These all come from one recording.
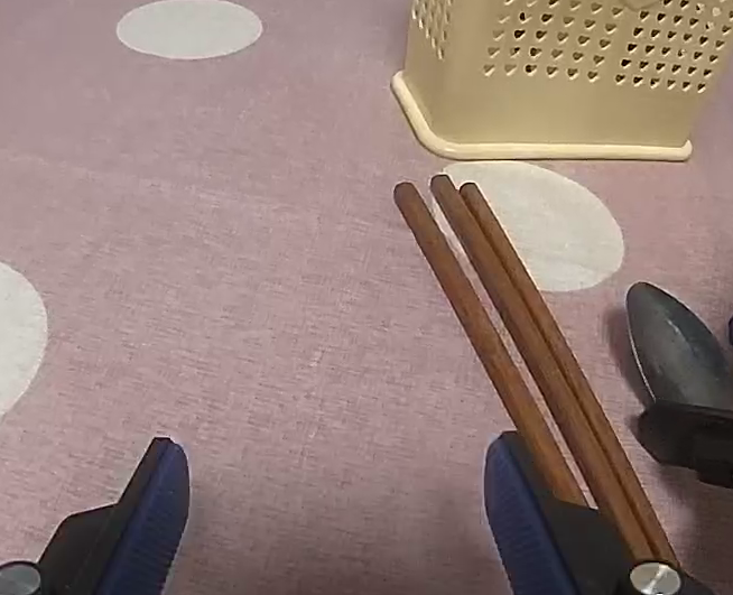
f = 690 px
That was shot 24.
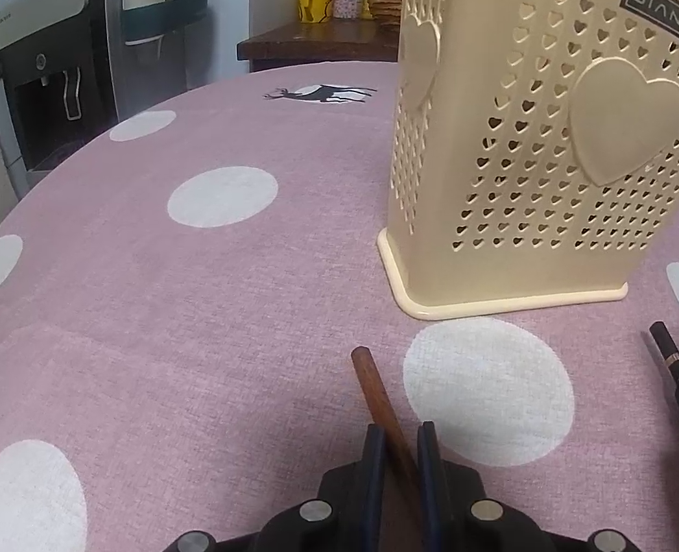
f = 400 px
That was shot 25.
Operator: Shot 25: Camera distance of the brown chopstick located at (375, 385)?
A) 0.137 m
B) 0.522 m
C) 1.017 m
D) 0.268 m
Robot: A)
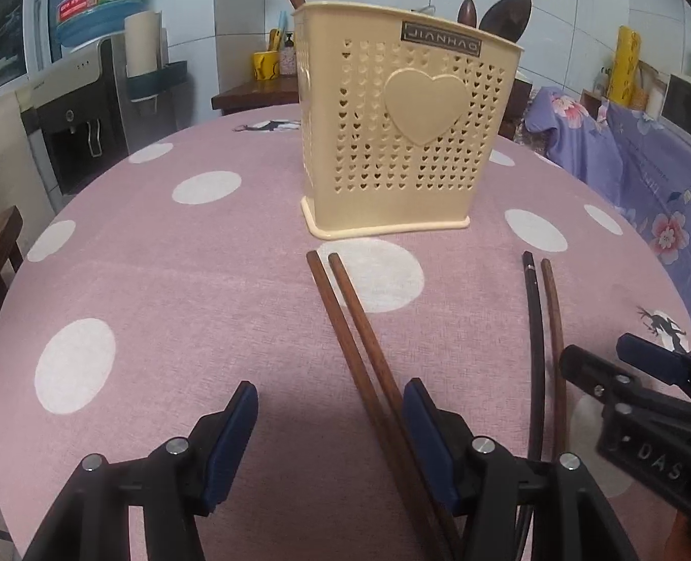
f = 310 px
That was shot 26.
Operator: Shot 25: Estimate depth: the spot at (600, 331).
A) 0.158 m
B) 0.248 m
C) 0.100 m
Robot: A)
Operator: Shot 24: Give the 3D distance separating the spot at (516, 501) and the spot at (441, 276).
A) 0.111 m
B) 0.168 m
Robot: A)
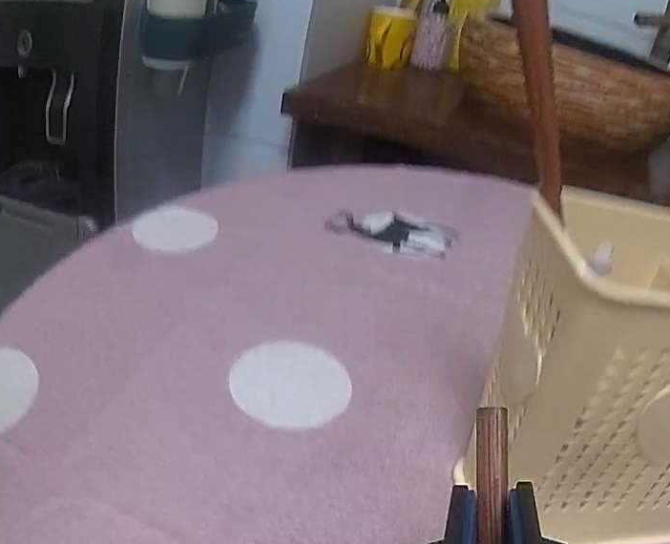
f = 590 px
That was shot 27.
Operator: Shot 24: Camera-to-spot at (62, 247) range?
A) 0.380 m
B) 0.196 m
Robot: B)
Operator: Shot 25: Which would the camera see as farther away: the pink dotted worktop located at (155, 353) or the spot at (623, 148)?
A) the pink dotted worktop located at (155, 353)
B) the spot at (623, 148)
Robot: A)
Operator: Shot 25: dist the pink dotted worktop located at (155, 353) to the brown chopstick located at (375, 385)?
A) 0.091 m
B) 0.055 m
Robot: A)
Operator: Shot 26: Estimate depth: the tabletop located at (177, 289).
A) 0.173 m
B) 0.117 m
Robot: A)
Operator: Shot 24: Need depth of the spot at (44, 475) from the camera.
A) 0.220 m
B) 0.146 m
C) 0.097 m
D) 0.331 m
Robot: B)
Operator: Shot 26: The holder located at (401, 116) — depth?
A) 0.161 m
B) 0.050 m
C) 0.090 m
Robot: A)
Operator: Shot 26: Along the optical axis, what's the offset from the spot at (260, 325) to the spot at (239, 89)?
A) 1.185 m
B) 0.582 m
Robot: B)
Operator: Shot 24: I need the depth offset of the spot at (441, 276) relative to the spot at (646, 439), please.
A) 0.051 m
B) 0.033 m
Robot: B)
